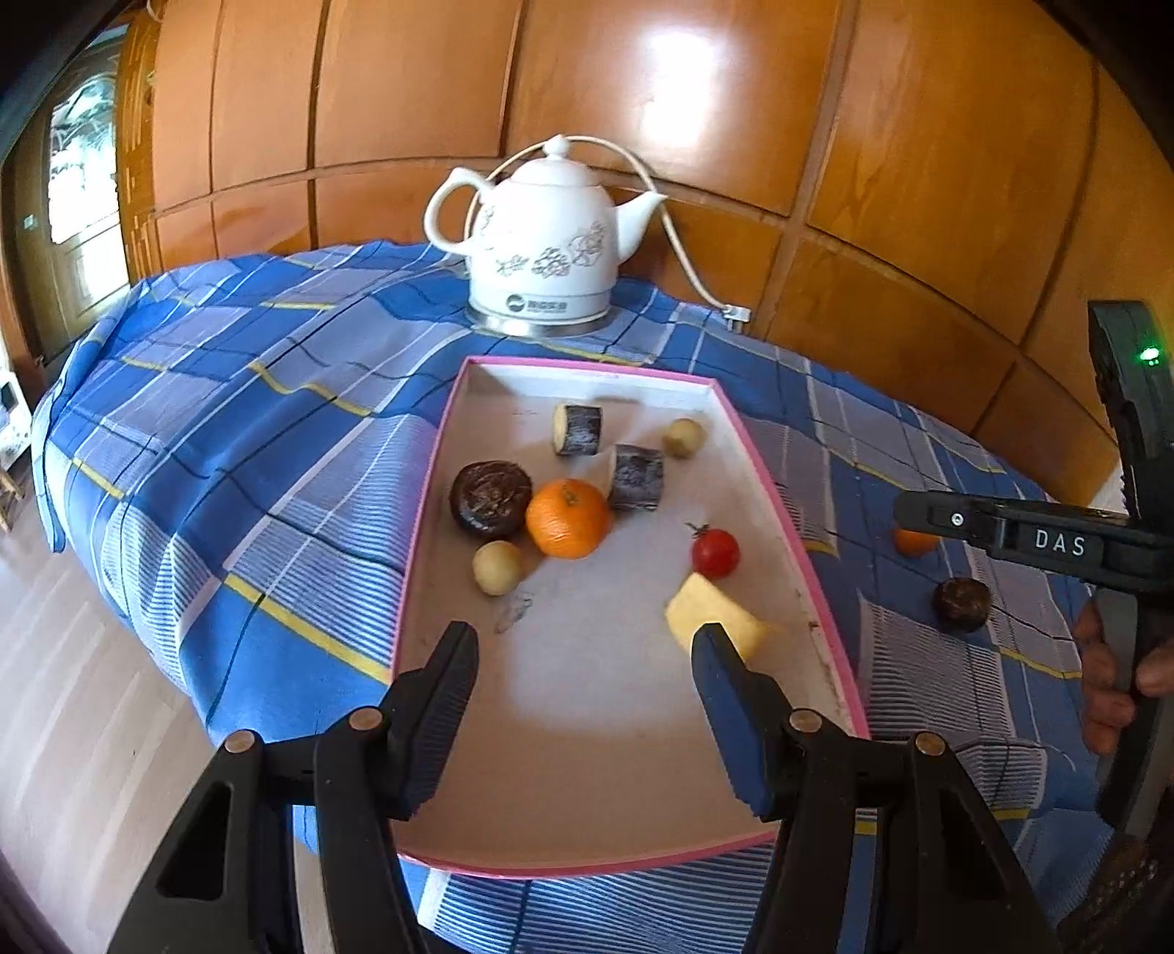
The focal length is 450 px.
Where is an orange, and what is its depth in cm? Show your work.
Location: (569, 518)
Opposite edges: (547, 483), (589, 553)
Span in the image = sqrt((589 - 547)^2 + (553 - 483)^2) = 82 px
Physical span: about 3.8 cm
Depth = focal length * physical span / span in the image = 450 * 3.8 / 82 = 20.9 cm
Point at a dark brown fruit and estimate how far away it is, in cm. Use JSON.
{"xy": [491, 494], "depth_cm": 21.7}
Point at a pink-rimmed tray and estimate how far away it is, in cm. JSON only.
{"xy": [585, 763], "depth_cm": 15.7}
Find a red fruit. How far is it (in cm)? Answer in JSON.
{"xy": [715, 548], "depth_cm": 21.7}
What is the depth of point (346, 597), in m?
0.19
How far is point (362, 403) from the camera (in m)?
0.30
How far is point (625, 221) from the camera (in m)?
0.37
